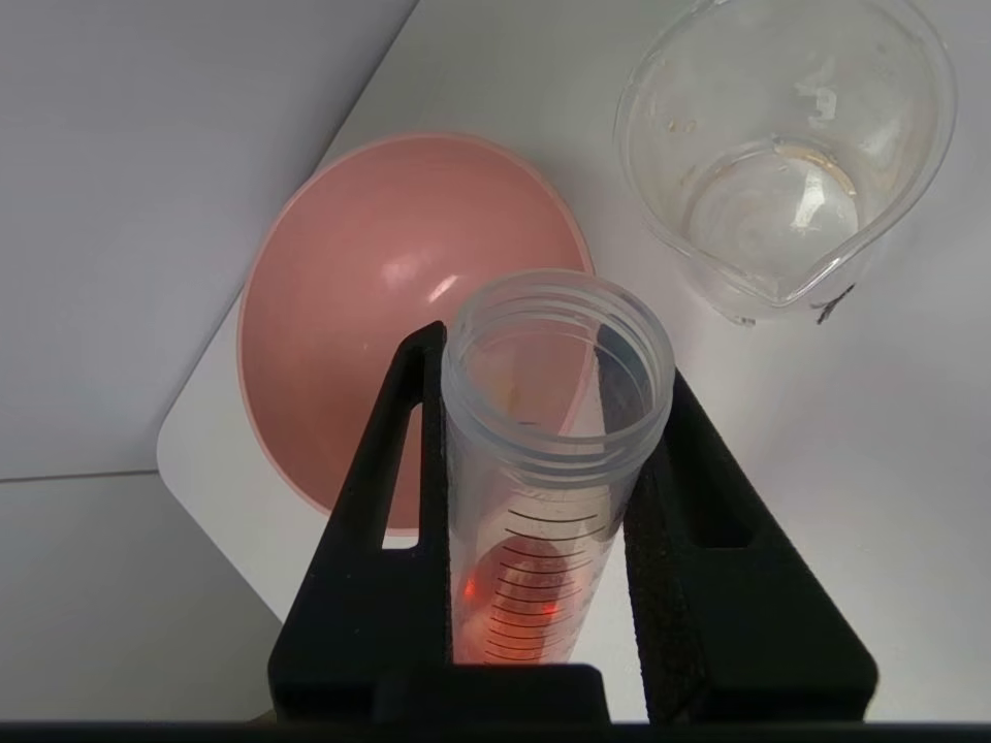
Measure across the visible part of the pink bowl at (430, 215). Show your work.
Actual size ≈ 14.6 cm
Edge pixels: (247, 410), (522, 160)
Apparent size = √((522 − 247)² + (410 − 160)²) = 372 px
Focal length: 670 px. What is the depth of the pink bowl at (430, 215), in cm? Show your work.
Distance from the camera = focal length × actual size ÷ apparent size = 670 × 14.6 ÷ 372 = 26.3 cm
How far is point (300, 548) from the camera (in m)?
0.351
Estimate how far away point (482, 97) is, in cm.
32.6
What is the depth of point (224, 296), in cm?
37.0
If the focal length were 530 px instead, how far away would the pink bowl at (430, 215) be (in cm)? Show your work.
Distance from the camera = focal length × actual size ÷ apparent size = 530 × 14.6 ÷ 372 = 20.8 cm
